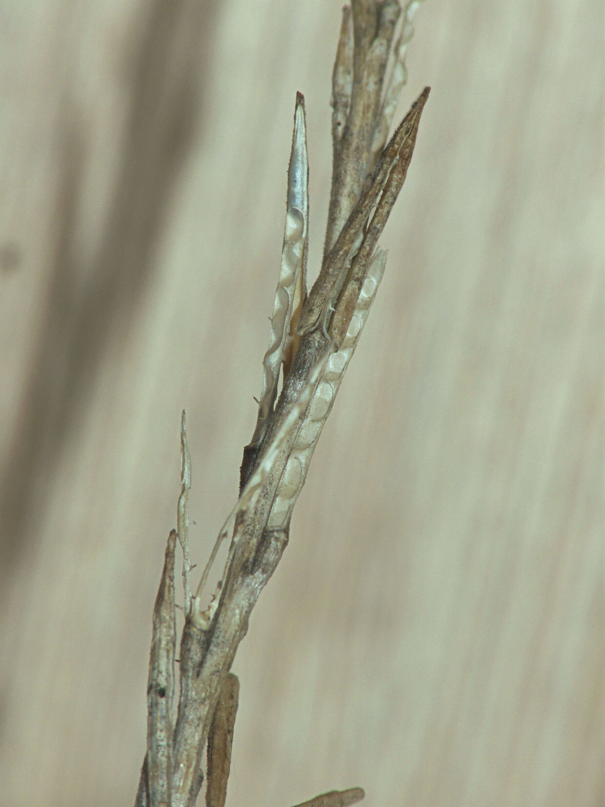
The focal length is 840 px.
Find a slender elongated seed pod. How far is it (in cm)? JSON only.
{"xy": [289, 267], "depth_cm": 3.1}
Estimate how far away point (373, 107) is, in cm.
3.2
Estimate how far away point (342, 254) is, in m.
0.030
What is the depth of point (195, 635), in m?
0.030
